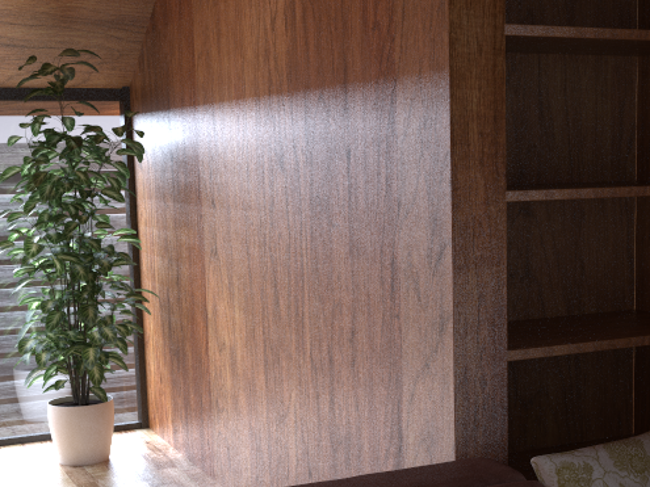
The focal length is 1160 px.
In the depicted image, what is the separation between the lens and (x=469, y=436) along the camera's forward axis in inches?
107

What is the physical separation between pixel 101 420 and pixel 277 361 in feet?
4.44

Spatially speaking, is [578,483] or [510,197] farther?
[510,197]

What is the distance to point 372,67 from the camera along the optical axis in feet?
9.85

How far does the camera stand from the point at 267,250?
150 inches

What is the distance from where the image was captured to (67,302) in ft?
16.2

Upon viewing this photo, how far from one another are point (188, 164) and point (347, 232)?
1.53 meters

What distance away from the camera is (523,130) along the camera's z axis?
10.5 ft

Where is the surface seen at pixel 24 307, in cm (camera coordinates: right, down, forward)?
(-132, 29, 528)

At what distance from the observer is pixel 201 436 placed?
4681 millimetres

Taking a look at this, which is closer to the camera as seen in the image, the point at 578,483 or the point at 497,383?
the point at 578,483

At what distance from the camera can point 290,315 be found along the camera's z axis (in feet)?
12.0

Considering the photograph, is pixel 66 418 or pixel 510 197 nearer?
pixel 510 197

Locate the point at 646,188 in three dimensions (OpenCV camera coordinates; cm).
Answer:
(80, -14, 286)

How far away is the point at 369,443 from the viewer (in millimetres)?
3150

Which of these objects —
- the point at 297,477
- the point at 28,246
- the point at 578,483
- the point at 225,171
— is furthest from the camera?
the point at 28,246

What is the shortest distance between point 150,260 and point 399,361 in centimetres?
250

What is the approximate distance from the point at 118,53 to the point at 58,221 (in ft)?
2.93

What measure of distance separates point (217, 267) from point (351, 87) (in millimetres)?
1383

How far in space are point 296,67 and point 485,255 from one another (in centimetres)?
107

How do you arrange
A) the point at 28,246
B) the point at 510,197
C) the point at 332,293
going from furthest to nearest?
1. the point at 28,246
2. the point at 332,293
3. the point at 510,197

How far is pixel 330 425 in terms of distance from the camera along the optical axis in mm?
3407

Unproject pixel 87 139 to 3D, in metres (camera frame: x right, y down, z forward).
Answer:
(-0.95, -0.41, 4.86)
